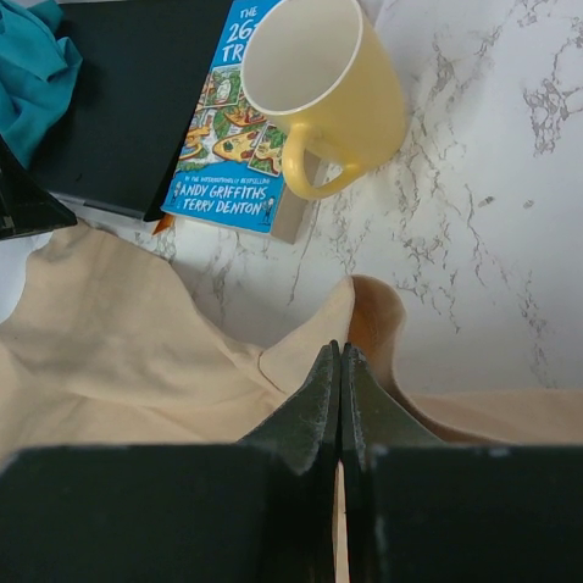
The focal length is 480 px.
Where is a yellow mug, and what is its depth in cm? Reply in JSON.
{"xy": [317, 71], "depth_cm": 31.4}
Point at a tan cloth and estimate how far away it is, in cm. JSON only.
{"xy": [105, 356], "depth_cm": 43.0}
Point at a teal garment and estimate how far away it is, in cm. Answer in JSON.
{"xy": [18, 71], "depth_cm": 51.0}
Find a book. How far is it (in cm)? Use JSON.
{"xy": [227, 183], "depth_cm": 37.8}
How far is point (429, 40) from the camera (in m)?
0.349
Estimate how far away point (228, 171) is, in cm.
38.0
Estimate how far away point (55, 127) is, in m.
0.497
